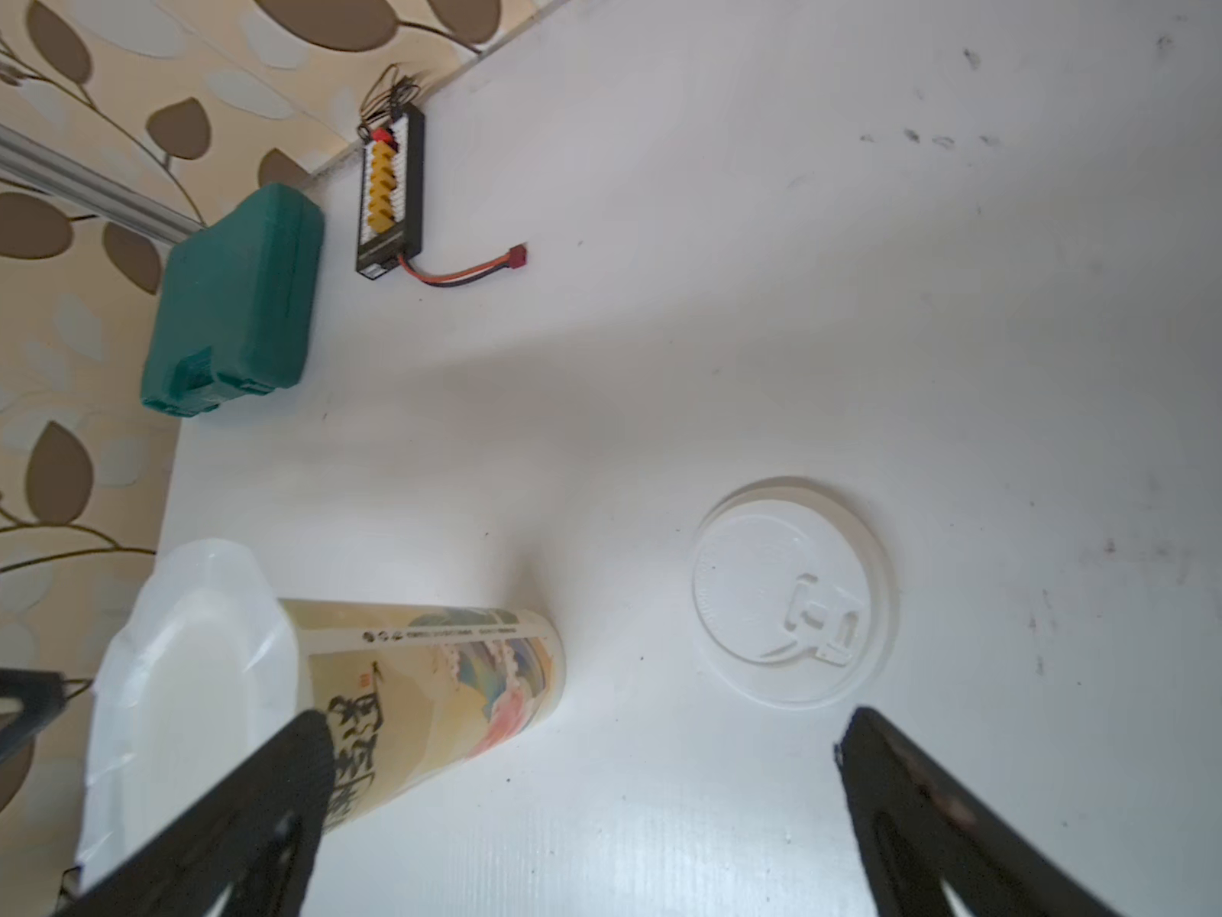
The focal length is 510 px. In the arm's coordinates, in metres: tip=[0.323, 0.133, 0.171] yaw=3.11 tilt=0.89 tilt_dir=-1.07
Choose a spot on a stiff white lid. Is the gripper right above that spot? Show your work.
Stiff white lid: at (793, 604)
Where the gripper would land: (769, 664)
Gap right in the picture ~ 0.012 m
Gap up in the picture ~ 0.024 m
Picture right, in the arm's axes = (cos(yaw), sin(yaw)) = (cos(3.11), sin(3.11)) = (-1.000, 0.032)
Picture up, in the arm's axes = (-sin(yaw), cos(yaw)) = (-0.032, -1.000)
Move = gap right * picture right + gap up * picture up = 0.012 * (-1.000, 0.032) + 0.024 * (-0.032, -1.000) = (-0.013, -0.024) m
Target = tip + move = (0.323, 0.133) + (-0.013, -0.024) = (0.310, 0.109) m
Distance to move = sqrt((-0.013)**2 + (-0.024)**2) = 0.027 m
Lined up (within 0.02 m)? 0.027 >= 0.02, so no
